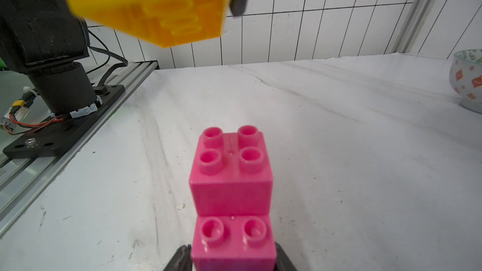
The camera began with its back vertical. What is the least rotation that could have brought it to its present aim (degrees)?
33
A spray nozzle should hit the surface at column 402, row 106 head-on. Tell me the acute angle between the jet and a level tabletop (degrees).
90
